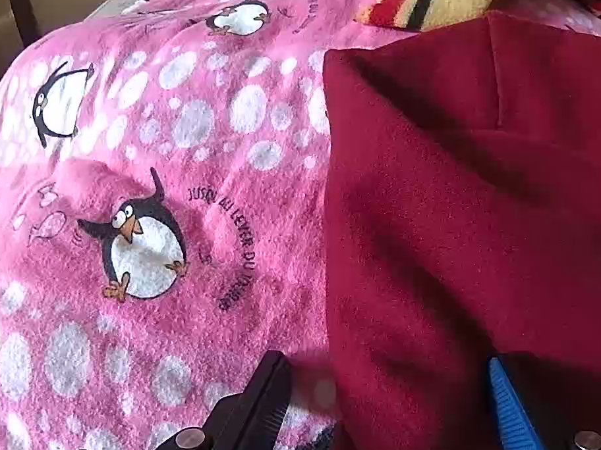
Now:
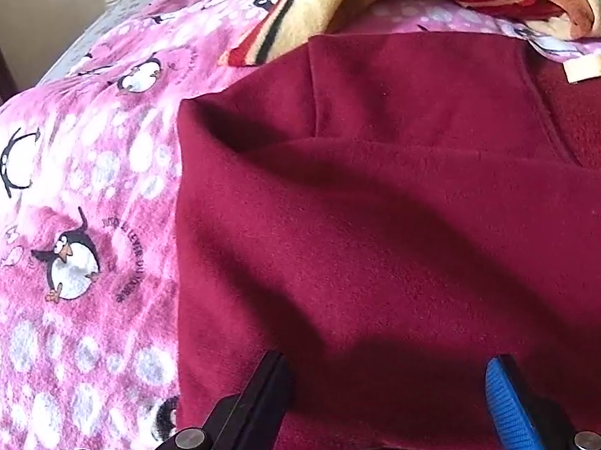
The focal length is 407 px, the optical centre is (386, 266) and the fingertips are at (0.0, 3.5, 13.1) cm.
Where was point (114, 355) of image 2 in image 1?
[217, 386]
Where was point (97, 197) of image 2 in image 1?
[180, 157]
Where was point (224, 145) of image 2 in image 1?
[401, 115]
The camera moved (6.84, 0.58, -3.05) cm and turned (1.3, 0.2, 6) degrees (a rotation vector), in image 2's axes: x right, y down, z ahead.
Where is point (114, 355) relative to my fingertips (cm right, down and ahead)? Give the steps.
In image 1: (217, 386)
Lens distortion: too large to triangulate
Estimated depth ≈ 14.4 cm
Right of the camera ≈ -11.7 cm
Down from the camera ≈ 3.9 cm
Offset = (right, down, depth) - fingertips = (-11.7, 3.9, 14.4) - (0.0, 3.5, 13.1) = (-11.7, 0.4, 1.3) cm
Is that point where the fingertips would close? no
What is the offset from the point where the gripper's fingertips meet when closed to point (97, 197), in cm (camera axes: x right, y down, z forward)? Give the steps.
In image 1: (180, 157)
Lens distortion: too large to triangulate
Estimated depth ≈ 17.6 cm
Right of the camera ≈ -15.5 cm
Down from the camera ≈ -3.7 cm
Offset = (right, down, depth) - fingertips = (-15.5, -3.7, 17.6) - (0.0, 3.5, 13.1) = (-15.5, -7.2, 4.5) cm
Is that point where the fingertips would close? no
